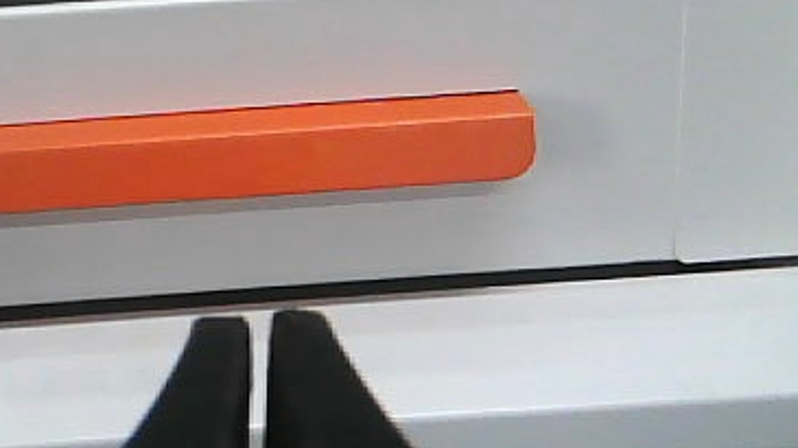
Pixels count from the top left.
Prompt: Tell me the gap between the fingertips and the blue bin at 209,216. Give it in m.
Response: This image doesn't seem to have a blue bin in it.

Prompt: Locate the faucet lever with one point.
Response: I can't find the faucet lever in this picture.

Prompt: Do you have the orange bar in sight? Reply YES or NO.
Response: YES.

